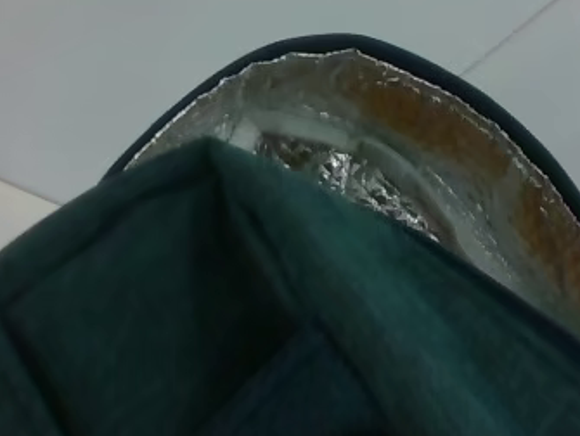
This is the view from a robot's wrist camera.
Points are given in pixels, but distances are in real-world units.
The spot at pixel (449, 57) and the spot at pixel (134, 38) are 9.0 in apart.
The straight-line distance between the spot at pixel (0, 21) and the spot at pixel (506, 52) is 13.7 in.
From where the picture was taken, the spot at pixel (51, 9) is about 17.3 in away.
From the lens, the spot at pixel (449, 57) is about 25.0 in away.
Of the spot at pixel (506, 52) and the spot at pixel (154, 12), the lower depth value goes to the spot at pixel (154, 12).
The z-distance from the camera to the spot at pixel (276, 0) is 20.0 in.
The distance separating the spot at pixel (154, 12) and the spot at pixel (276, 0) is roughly 2.6 in.
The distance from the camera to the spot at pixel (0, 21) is 17.0 in.
